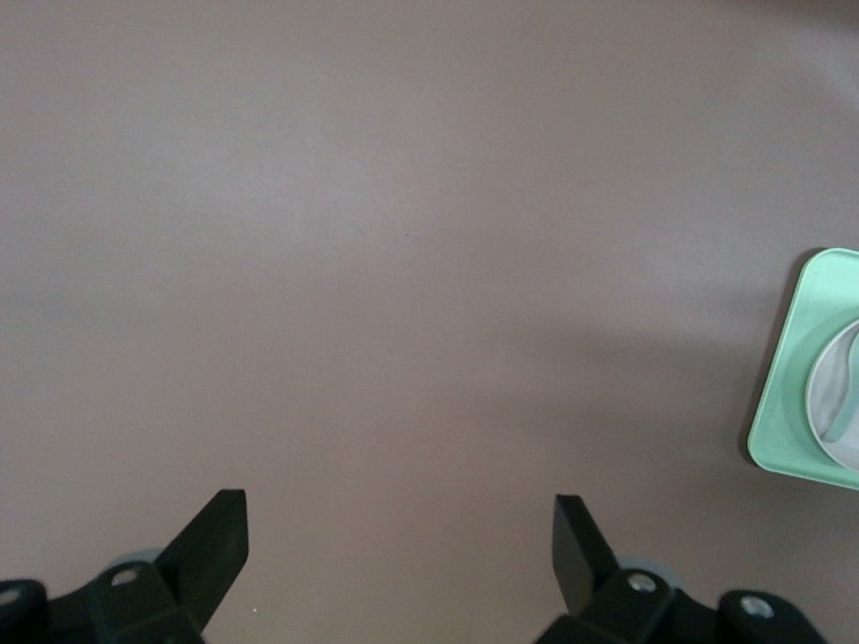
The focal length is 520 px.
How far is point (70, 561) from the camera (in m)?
0.654
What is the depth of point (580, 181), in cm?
58.1
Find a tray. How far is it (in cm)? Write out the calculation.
Location: (792, 388)
Edge pixels: (803, 267), (803, 476)
Span in pixels = 476 - 267 = 209 px
Actual span: about 24.8 cm
Distance from the camera = focal length * actual span / span in pixels = 520 * 24.8 / 209 = 61.7 cm
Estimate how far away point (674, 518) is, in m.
0.629
